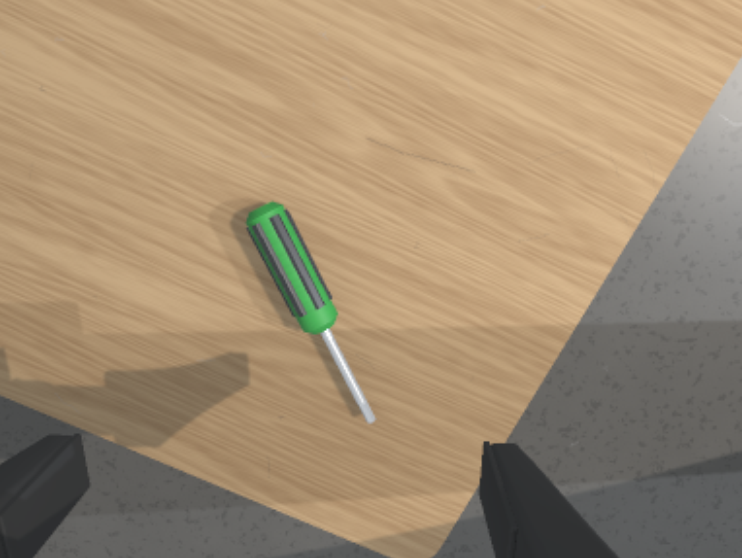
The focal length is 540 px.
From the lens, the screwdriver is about 21 cm away.
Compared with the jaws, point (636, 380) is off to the right.
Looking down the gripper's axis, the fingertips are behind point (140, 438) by 12 cm.
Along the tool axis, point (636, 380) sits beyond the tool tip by 11 cm.
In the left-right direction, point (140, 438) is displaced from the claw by 9 cm left.
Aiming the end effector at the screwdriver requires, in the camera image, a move up.
